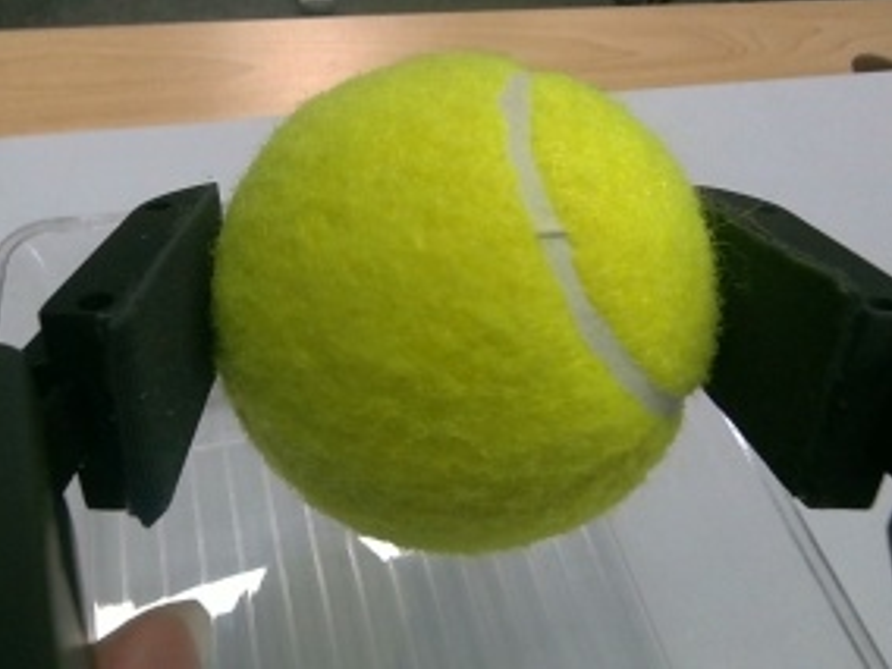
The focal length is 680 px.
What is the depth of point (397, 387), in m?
0.064
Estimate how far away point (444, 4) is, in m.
1.605
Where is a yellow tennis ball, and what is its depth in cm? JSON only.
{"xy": [466, 303], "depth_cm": 6.1}
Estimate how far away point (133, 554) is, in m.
0.184
